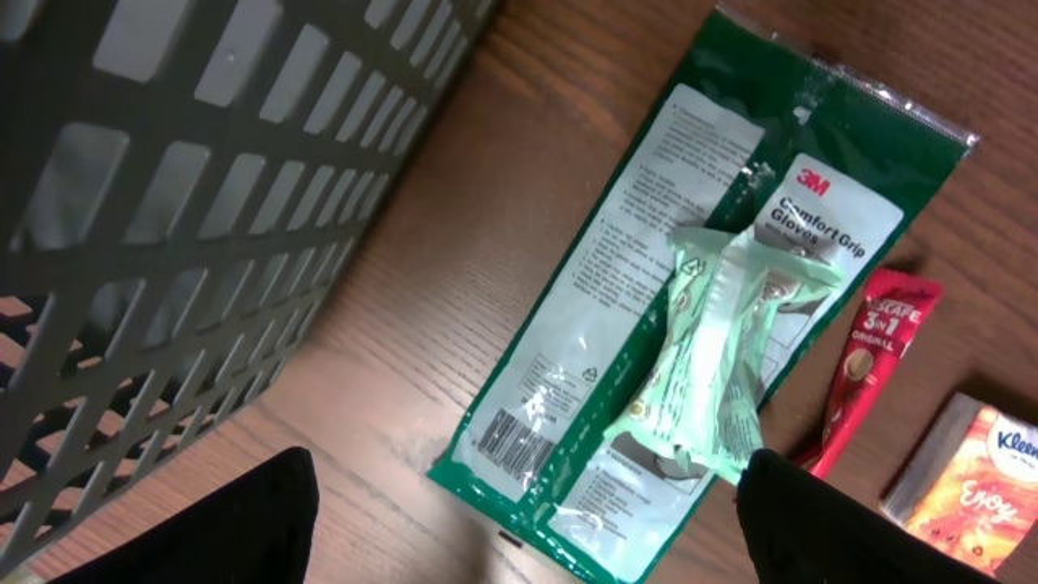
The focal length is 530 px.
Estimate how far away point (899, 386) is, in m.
0.276
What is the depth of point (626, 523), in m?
0.290
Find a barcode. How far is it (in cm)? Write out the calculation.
Location: (513, 446)
Edges: (488, 430), (540, 465)
Apparent span = √((540 - 488)² + (465 - 430)²) = 63 px
Actual span ≈ 3.5 cm
Distance from the camera = focal length · actual span / apparent span = 530 · 3.5 / 63 = 29.4 cm
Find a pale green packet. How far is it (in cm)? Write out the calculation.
Location: (690, 416)
Edges: (676, 460), (762, 243)
Apparent span = √((762 - 676)² + (460 - 243)²) = 233 px
Actual span ≈ 11.2 cm
Distance from the camera = focal length · actual span / apparent span = 530 · 11.2 / 233 = 25.5 cm
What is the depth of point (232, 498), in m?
0.075
